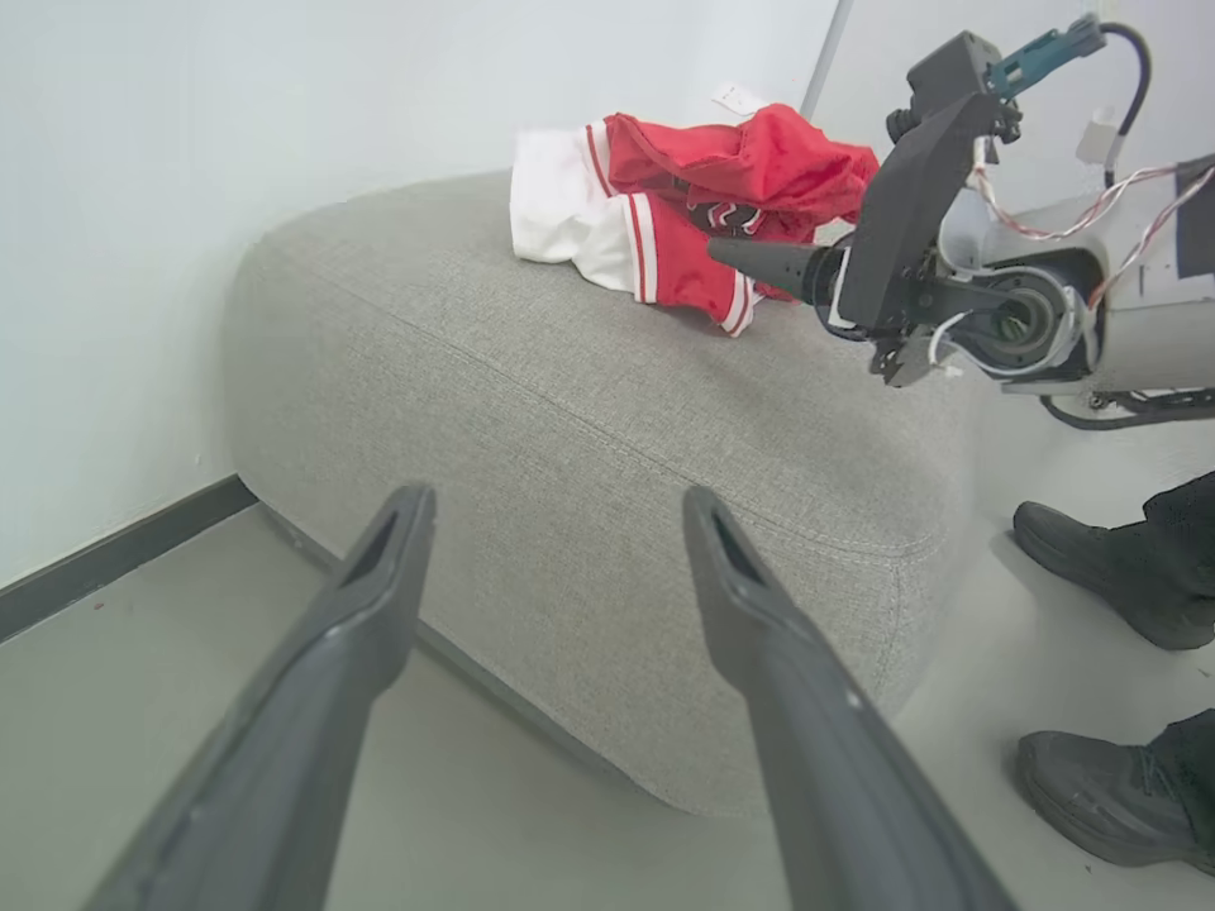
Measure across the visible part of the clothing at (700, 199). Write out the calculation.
Actual span ≈ 20.1 cm
Opposite edges: (525, 134), (811, 240)
Span in the image = √((811 - 525)² + (240 - 134)²) = 305 px
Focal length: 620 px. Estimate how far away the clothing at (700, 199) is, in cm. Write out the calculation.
Distance = focal length · actual span / span in the image = 620 · 20.1 / 305 = 40.9 cm
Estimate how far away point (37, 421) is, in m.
0.452
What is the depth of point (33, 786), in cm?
42.9
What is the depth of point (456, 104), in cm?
63.1
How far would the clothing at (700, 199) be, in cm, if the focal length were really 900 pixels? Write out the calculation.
Distance = focal length · actual span / span in the image = 900 · 20.1 / 305 = 59.3 cm
